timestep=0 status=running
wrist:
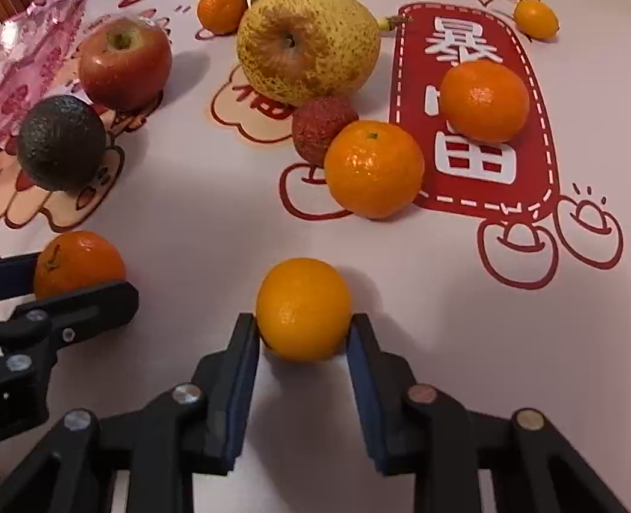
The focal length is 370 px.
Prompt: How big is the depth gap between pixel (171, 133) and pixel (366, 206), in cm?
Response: about 5.8 cm

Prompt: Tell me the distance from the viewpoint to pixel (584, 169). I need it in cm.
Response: about 15.5 cm

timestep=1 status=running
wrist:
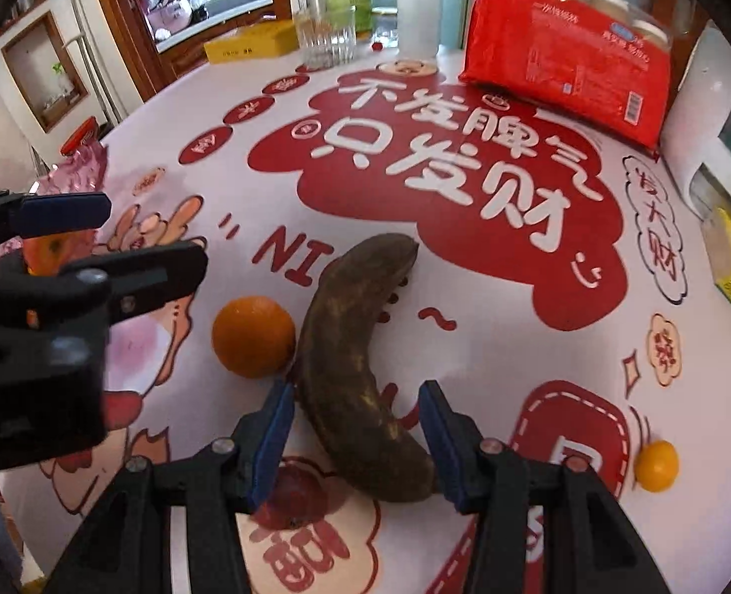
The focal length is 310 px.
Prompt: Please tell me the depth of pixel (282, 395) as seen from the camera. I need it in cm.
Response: about 10.5 cm

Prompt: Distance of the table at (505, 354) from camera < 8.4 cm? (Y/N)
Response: N

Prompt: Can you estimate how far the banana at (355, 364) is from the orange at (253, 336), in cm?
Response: about 4.4 cm

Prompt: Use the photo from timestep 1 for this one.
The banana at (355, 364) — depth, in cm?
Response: about 12.2 cm

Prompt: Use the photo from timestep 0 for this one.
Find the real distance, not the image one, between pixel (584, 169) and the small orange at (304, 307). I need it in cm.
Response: about 16.7 cm

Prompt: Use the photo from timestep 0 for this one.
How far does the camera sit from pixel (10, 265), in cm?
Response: about 12.2 cm

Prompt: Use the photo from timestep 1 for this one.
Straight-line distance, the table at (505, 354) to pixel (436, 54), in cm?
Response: about 43.3 cm

